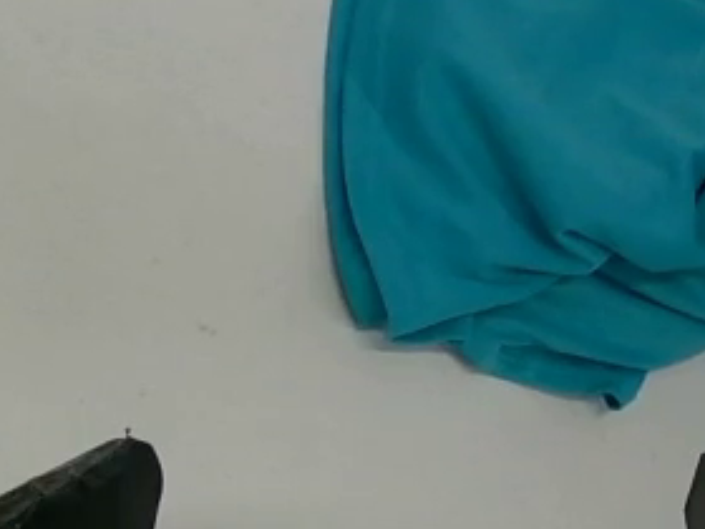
deeper object, the spot at pixel (336, 268) vs the spot at pixel (129, 512): the spot at pixel (336, 268)
estimated depth of the spot at pixel (552, 500): 0.448 m
camera-to-spot at pixel (154, 139) distance: 0.380 m
the spot at pixel (51, 459) distance to camera: 0.335 m
camera range to the spot at pixel (278, 298): 0.394 m
distance between the spot at pixel (51, 459) and the spot at pixel (358, 187): 0.158 m
range to the spot at pixel (358, 187): 0.408 m
